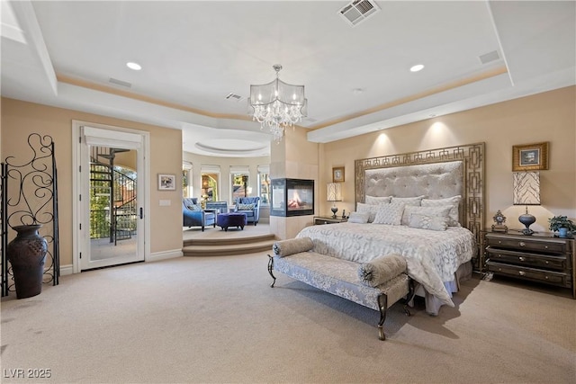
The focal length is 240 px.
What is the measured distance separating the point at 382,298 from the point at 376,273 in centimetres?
23

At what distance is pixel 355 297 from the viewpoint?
255 centimetres

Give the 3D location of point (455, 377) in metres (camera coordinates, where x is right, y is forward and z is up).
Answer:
(1.24, 1.81, -1.37)

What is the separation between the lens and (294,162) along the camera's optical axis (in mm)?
6449

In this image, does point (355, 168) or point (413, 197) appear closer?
point (413, 197)

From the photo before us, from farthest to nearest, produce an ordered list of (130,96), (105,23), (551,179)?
(130,96), (551,179), (105,23)

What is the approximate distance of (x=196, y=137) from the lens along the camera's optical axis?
21.2 ft

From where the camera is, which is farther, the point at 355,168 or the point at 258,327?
the point at 355,168

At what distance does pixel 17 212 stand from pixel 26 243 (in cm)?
91

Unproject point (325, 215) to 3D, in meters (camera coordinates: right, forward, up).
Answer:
(1.07, 6.97, -0.67)

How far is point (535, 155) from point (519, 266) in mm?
1692

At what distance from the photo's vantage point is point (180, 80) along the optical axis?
157 inches

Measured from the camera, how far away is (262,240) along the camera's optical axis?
6.32m

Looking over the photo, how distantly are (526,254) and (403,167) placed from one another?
7.99 ft

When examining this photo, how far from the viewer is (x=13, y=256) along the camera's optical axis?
3164mm

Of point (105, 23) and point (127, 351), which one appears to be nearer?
point (127, 351)

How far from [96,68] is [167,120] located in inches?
57.2

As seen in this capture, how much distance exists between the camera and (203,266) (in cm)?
466

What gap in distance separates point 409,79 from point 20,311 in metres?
6.14

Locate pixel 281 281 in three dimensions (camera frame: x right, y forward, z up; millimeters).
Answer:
(-105, 3812, -1389)

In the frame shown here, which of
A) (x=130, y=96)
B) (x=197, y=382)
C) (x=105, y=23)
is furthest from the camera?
(x=130, y=96)

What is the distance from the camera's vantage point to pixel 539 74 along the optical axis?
10.3 feet

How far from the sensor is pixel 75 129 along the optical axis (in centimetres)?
429
